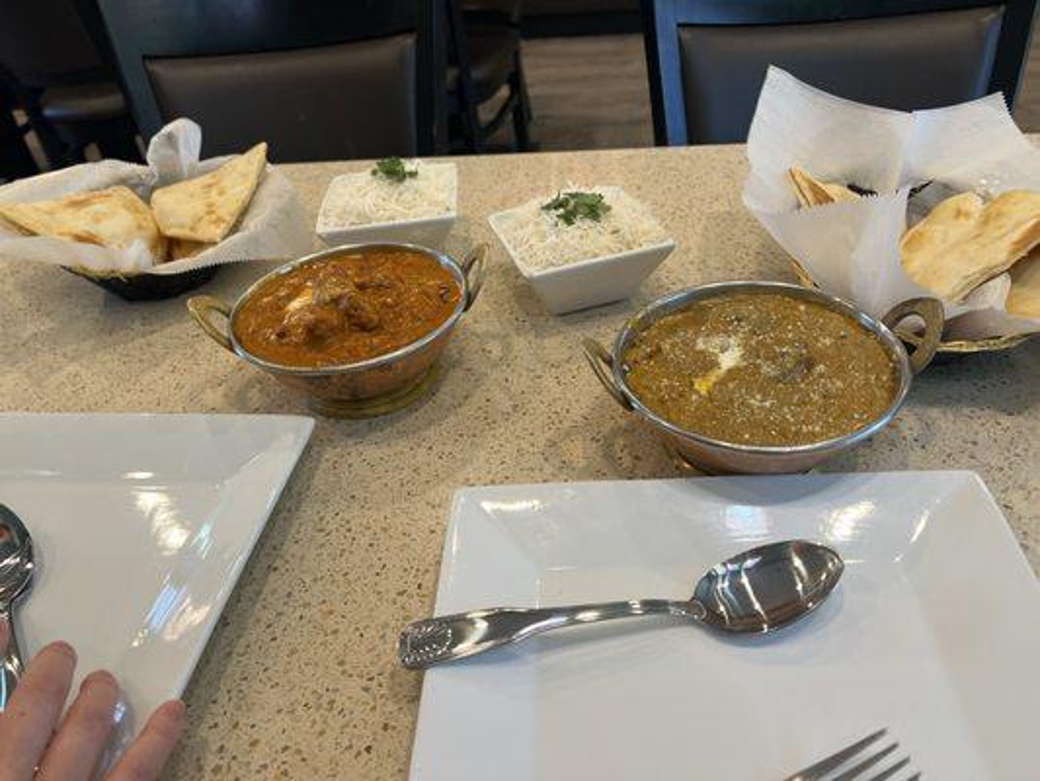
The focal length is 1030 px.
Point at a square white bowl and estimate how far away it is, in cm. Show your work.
Position in the image: (588, 274)
Edges: (518, 270), (650, 274)
Apparent size = √((650 − 518)² + (274 − 270)²) = 132 px
True size ≈ 8.5 cm
Depth = focal length × true size / apparent size = 1030 × 8.5 / 132 = 66.3 cm
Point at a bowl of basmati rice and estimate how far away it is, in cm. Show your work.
Position in the image: (582, 246)
Edges: (498, 239), (674, 248)
Apparent size = √((674 − 498)² + (248 − 239)²) = 176 px
True size ≈ 11.3 cm
Depth = focal length × true size / apparent size = 1030 × 11.3 / 176 = 66.1 cm
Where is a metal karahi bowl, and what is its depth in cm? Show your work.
Position in the image: (763, 453)
Edges: (611, 395), (931, 356)
Apparent size = √((931 − 611)² + (395 − 356)²) = 322 px
True size ≈ 16.3 cm
Depth = focal length × true size / apparent size = 1030 × 16.3 / 322 = 52.1 cm
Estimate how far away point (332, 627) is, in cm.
51.3
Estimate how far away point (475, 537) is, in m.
0.51
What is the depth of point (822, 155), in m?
0.71
